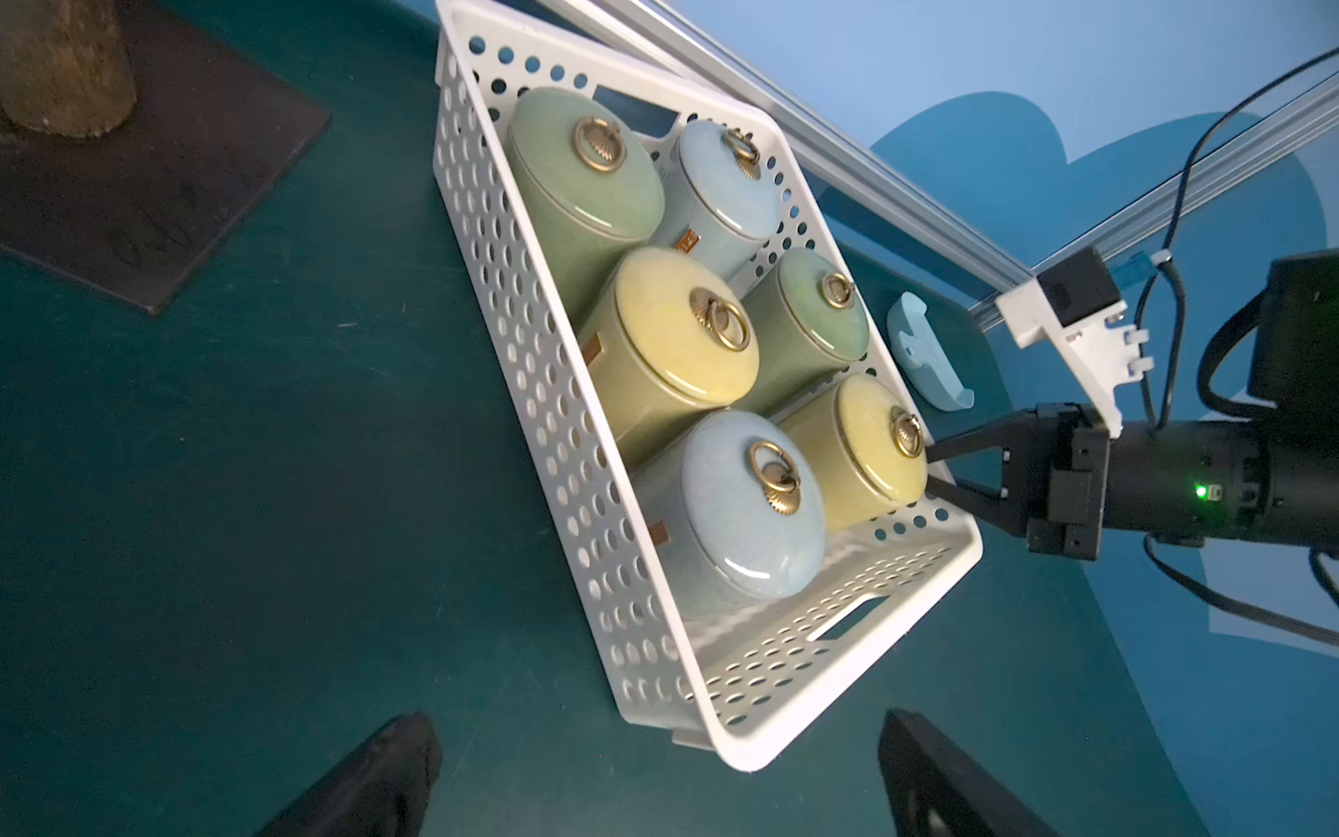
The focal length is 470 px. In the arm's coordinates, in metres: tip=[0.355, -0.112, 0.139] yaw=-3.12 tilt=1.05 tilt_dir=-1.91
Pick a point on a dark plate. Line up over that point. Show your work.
Dark plate: at (167, 197)
Spot straight below the gripper: (496, 716)
Error right in the image ~ -0.162 m
Error up in the image ~ 0.177 m
Image right, in the arm's axes = (cos(yaw), sin(yaw)) = (cos(-3.12), sin(-3.12)) = (-1.000, -0.022)
Image up, in the arm's axes = (-sin(yaw), cos(yaw)) = (0.022, -1.000)
Move = error right * image right + error up * image up = -0.162 * (-1.000, -0.022) + 0.177 * (0.022, -1.000) = (0.166, -0.173) m
New position = tip + move = (0.355, -0.112) + (0.166, -0.173) = (0.521, -0.285) m
Length of the move = sqrt(0.166**2 + (-0.173)**2) = 0.240 m
Lined up before the move (within 0.02 m)? 0.240 >= 0.02, so no
